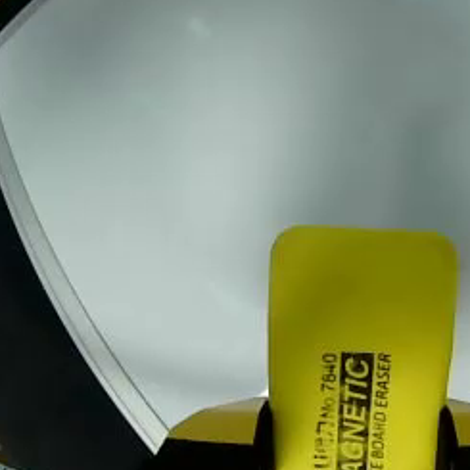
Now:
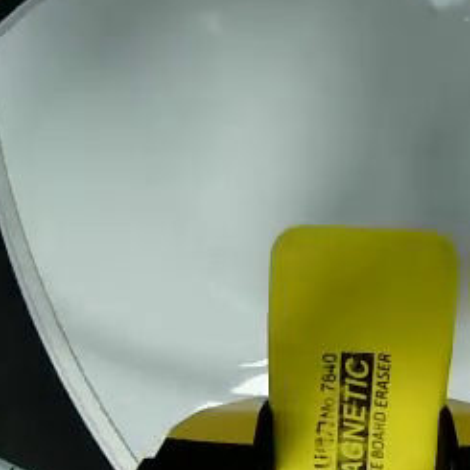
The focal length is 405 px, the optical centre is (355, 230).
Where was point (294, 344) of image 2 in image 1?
moved
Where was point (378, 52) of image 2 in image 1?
[366, 34]
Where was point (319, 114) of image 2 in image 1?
[314, 98]
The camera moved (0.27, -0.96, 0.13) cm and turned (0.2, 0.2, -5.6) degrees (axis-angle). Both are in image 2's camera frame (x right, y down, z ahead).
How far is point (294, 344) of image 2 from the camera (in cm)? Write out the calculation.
Match in image 1: it moved, so can't triangulate
Depth by eye ≈ 9.1 cm
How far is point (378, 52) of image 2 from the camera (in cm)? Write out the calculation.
Match in image 1: (366, 34)
Lens distortion: too large to triangulate
Depth by eye ≈ 18.9 cm
